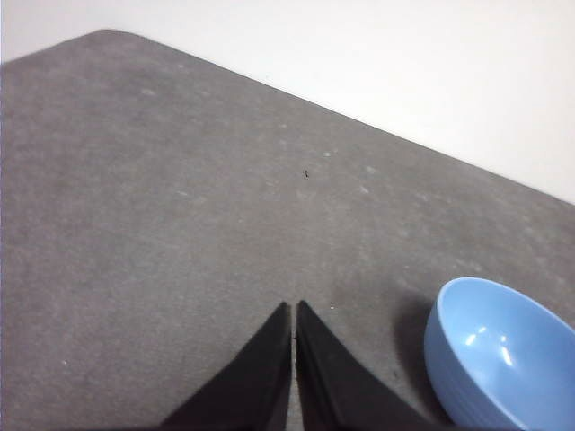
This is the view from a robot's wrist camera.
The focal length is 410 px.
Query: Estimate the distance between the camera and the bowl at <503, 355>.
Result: About 0.312 m.
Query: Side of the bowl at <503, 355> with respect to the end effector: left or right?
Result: Right.
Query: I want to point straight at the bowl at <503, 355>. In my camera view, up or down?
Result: Down.
